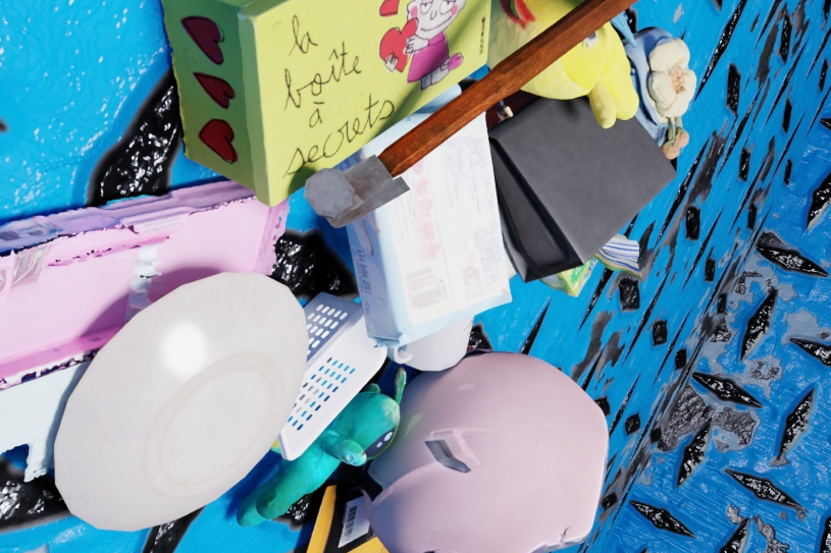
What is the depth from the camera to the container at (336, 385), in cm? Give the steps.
Opposite edges: (328, 293), (291, 460)
Real size across the view ≈ 13.5 cm
Size in pixels = √((328 - 291)² + (460 - 293)²) = 171 px
Focal length ≈ 940 px
Distance = focal length · real size / size in pixels = 940 · 13.5 / 171 = 74.2 cm
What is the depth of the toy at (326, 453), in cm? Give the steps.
Opposite edges: (241, 525), (406, 372)
Real size across the view ≈ 19.3 cm
Size in pixels = √((406 - 241)² + (525 - 372)²) = 225 px
Distance = focal length · real size / size in pixels = 940 · 19.3 / 225 = 80.6 cm
